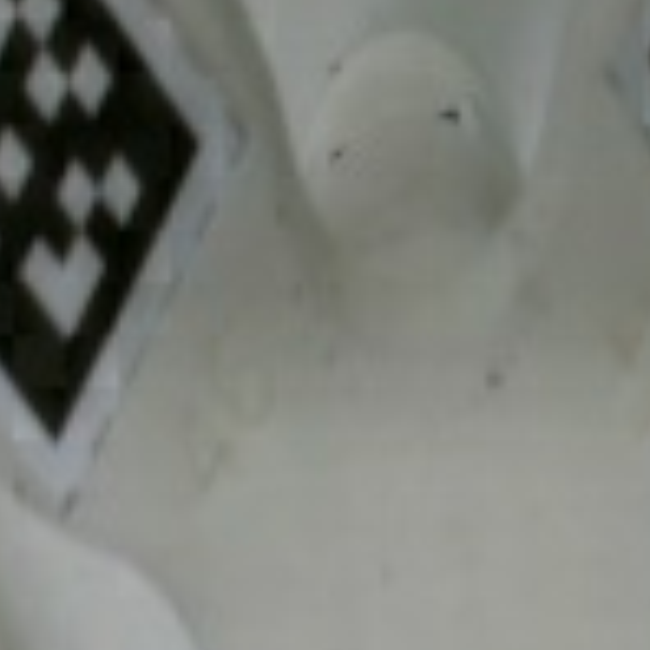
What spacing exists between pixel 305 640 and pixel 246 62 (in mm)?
29

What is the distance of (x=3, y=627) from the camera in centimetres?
21.0

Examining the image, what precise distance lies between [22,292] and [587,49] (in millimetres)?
48

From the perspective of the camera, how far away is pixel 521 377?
87 mm

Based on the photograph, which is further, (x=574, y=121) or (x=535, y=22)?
(x=535, y=22)

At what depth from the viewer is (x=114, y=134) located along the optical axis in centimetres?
8.5

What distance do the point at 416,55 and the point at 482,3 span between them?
13 millimetres

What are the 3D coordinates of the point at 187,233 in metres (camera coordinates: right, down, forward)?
(-0.011, -0.004, 0.086)

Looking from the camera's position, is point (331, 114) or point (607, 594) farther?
point (331, 114)

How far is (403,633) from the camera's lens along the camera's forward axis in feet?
0.300

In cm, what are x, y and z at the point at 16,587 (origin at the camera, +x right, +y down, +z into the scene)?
(-6.2, 3.0, 21.1)

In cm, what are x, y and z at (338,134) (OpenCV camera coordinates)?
(0.2, -2.0, 18.9)

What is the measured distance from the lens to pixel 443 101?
0.626ft

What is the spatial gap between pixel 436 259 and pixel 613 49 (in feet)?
0.065

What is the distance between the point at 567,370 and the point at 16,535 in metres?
0.151

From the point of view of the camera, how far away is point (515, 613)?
9.1cm

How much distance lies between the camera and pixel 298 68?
0.196 metres

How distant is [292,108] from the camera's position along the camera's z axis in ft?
0.646

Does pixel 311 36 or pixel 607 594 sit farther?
pixel 311 36

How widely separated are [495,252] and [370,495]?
0.052 ft

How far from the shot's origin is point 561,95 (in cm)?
8.4
